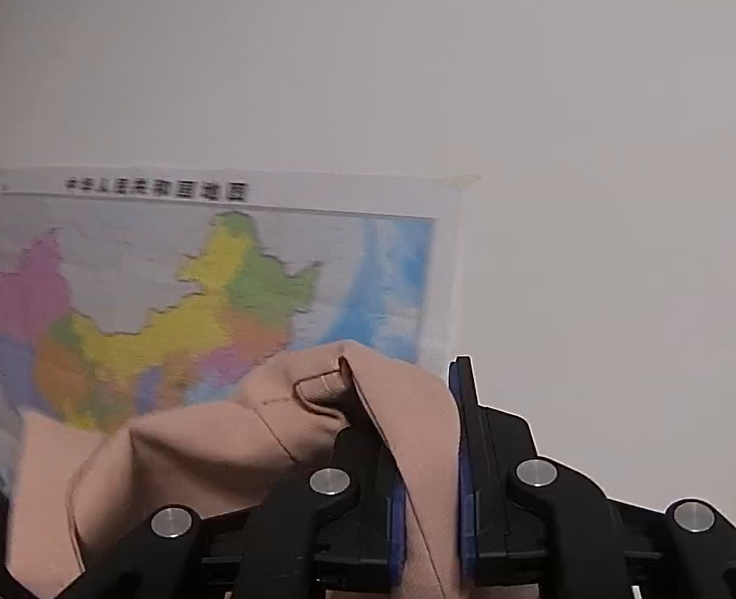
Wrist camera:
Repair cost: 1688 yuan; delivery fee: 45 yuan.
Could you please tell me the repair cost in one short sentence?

The repair cost is 1688 yuan.

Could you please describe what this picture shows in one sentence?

A black gripper with blue-lined jaws is holding a piece of pinkish-tan fabric in front of a pale wall with a colourful map of China on it.

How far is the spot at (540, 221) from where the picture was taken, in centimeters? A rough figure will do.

55cm

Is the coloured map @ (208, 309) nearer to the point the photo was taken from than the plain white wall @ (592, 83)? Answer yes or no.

no

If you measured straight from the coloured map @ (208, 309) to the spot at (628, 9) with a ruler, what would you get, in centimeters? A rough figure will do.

69cm

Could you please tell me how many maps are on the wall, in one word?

One

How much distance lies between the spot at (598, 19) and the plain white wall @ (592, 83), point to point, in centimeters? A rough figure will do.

10cm

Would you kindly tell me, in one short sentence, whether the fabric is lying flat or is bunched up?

The fabric is bunched up and folded.

